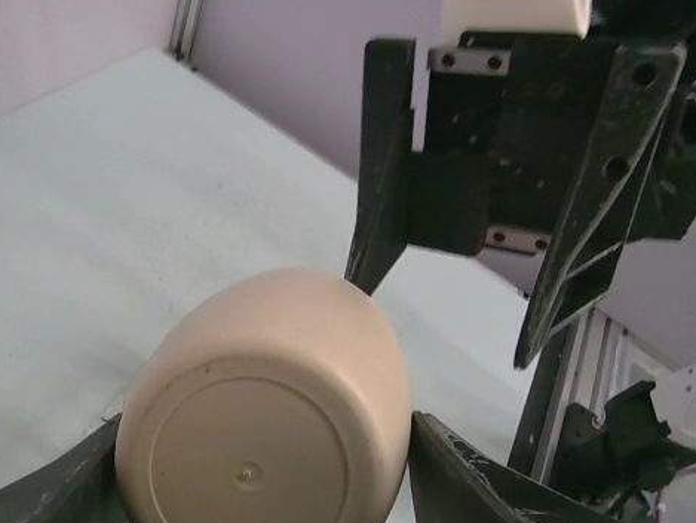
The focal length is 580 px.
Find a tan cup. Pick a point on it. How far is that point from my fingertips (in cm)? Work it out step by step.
Where the fingertips would meet: pixel (275, 415), depth ≈ 14.9 cm
Tan cup: pixel (263, 442), depth ≈ 10.9 cm
Ahead = object depth - fingertip depth = 10.9 - 14.9 = -4.0 cm
Right of the fingertips ≈ -0.2 cm
Down from the fingertips ≈ 0.0 cm
Straight-line distance = √(ahead² + right² + down²) = √((-4.0)² + (-0.2)² + 0.0²) = 4.0 cm
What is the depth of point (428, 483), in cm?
12.1
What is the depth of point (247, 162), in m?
0.765
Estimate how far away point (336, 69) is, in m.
0.818
